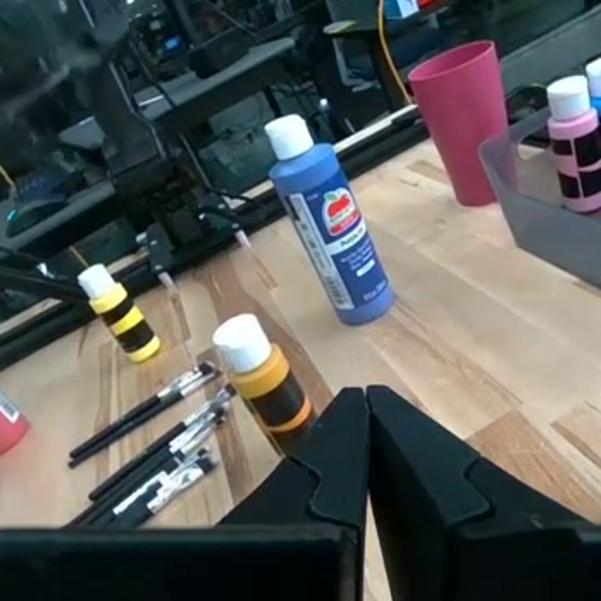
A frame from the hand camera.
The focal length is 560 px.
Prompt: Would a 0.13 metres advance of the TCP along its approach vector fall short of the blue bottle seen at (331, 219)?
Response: yes

